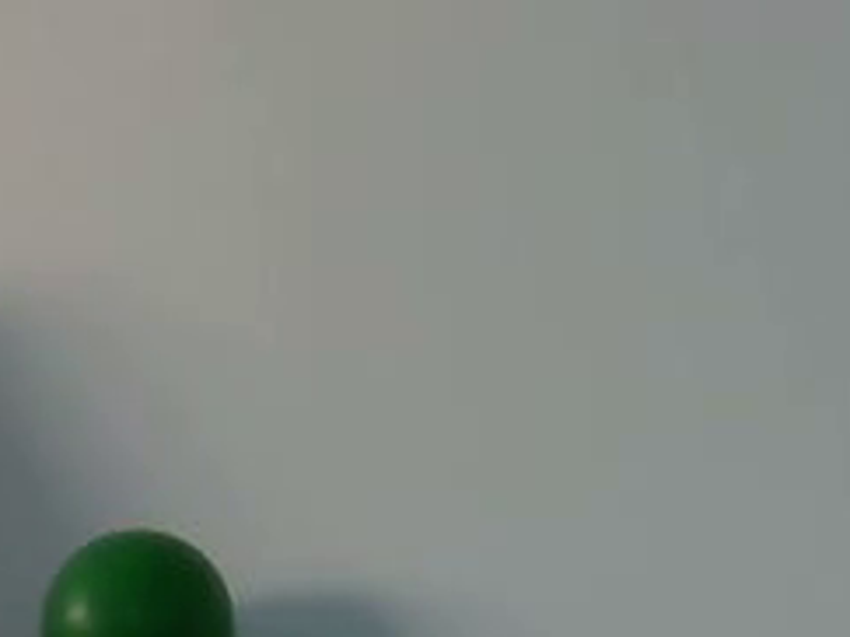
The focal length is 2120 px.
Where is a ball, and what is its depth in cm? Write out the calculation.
Location: (138, 628)
Edges: (40, 630), (236, 630)
Apparent size = 236 - 40 = 196 px
Physical size: about 4.3 cm
Distance from the camera = focal length * physical size / apparent size = 2120 * 4.3 / 196 = 46.5 cm
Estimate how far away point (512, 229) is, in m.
0.593
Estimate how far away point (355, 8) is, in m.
0.670
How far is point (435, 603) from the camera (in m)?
0.508
